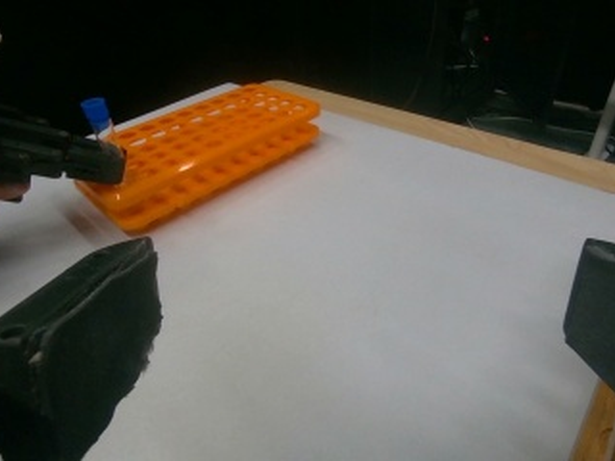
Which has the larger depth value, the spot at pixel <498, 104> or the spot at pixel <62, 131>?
spot at pixel <498, 104>
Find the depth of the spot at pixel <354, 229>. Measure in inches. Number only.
13.9
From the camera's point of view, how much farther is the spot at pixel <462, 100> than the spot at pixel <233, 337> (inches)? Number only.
61.6
